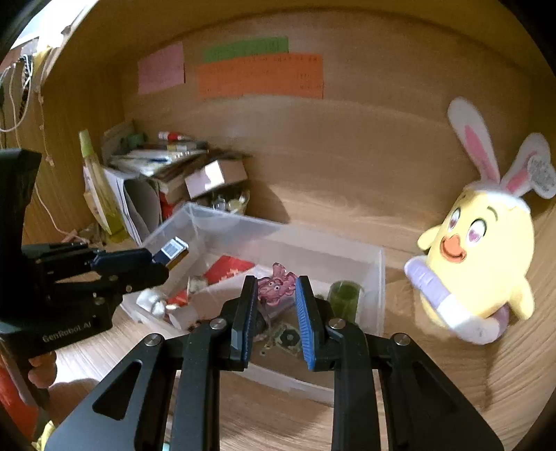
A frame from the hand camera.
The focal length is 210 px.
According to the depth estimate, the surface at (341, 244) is twenty-three centimetres from the camera.
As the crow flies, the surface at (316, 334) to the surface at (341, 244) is seventeen centimetres.
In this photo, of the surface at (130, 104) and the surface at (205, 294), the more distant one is the surface at (130, 104).
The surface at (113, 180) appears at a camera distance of twenty-six centimetres.
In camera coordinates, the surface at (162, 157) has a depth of twenty-seven centimetres.
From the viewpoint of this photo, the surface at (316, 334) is seven centimetres away.
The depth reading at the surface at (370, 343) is seven centimetres.
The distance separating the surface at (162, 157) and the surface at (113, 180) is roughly nine centimetres.
